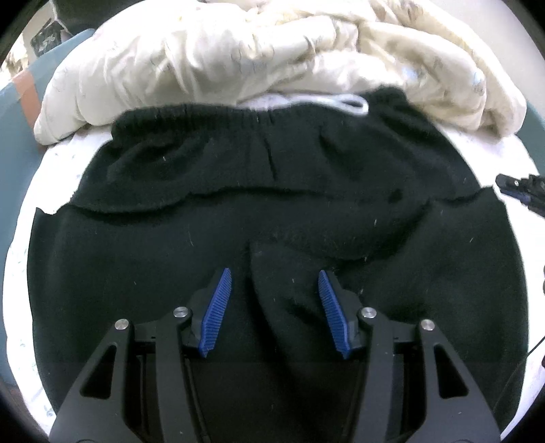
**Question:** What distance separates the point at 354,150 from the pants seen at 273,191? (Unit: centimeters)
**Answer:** 8.7 cm

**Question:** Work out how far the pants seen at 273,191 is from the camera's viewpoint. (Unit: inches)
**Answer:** The camera is 6.3 in from the pants seen at 273,191.

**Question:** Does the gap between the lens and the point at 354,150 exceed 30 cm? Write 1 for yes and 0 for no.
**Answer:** 0

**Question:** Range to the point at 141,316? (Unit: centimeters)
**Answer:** Maybe 10.9 cm.

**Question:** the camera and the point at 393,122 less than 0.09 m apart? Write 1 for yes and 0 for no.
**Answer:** 0

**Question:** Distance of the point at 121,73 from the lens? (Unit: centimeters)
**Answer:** That's 16.7 cm.

